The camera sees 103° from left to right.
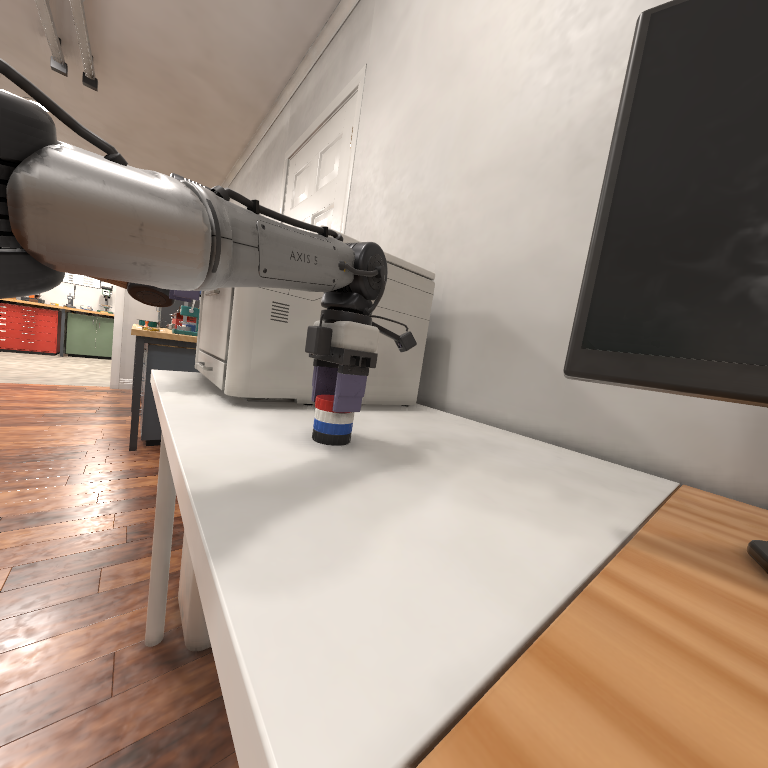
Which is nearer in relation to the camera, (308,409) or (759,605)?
(759,605)

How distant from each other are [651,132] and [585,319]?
0.163 metres

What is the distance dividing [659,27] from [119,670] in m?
1.444

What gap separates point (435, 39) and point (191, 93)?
206.7 cm

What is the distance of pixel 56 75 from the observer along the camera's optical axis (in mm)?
2112

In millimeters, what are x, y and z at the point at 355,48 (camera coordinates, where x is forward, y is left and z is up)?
(1349, 126, 1481)

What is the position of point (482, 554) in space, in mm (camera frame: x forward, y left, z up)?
(217, -70, -121)

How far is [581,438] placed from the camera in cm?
59.7

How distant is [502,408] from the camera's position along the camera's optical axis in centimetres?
72.6

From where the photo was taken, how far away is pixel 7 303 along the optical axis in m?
5.323

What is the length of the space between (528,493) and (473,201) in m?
0.783

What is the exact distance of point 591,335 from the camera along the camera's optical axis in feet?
0.859

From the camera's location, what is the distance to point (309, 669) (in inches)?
4.84

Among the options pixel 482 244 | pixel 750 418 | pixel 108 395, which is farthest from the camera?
pixel 108 395

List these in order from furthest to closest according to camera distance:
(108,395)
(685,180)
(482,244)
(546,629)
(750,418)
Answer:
(108,395)
(482,244)
(750,418)
(685,180)
(546,629)

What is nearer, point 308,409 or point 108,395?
point 308,409

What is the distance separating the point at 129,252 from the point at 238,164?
352.4 centimetres

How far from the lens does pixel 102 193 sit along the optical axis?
0.532 feet

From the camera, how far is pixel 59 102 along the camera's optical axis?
2.386 meters

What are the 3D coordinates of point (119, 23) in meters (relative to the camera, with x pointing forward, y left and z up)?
(1.668, 1.444, 1.968)

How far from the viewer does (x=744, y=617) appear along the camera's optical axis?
192 mm

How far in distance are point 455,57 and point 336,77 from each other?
2.920ft

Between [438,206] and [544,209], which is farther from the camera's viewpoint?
[438,206]
